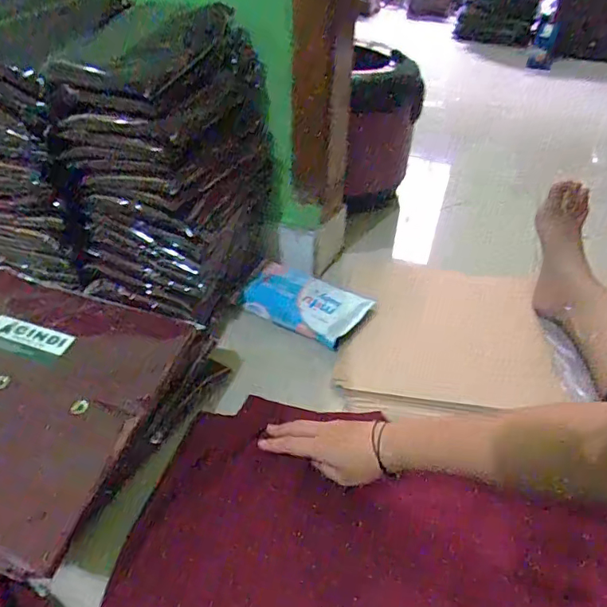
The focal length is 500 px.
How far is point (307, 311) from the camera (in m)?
0.689
